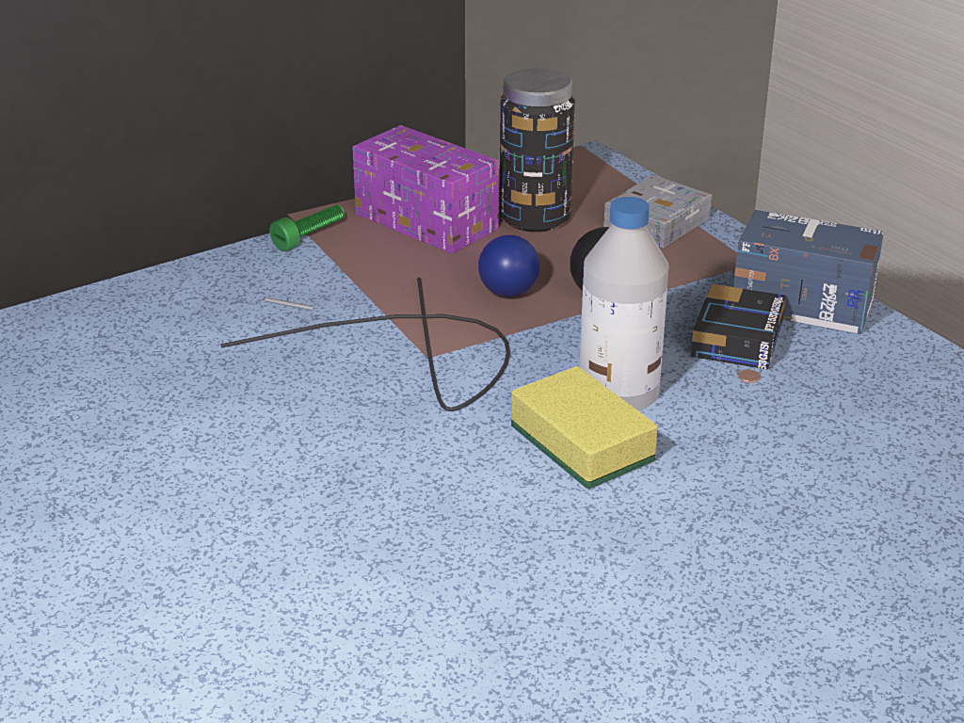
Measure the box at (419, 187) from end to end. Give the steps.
Physical size ~ 15.2 cm
Endpoints: (353, 163), (497, 215)
Size in pixels = sqrt((497 - 353)**2 + (215 - 163)**2) = 153 px
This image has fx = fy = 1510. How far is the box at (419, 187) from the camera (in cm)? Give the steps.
Depth = focal length * physical size / size in pixels = 1510 * 15.2 / 153 = 150.0 cm
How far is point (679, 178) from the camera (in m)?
3.36
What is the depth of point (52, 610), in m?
1.02
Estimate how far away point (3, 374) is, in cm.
127.4
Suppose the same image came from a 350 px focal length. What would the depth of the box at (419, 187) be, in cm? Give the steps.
Depth = focal length * physical size / size in pixels = 350 * 15.2 / 153 = 34.8 cm
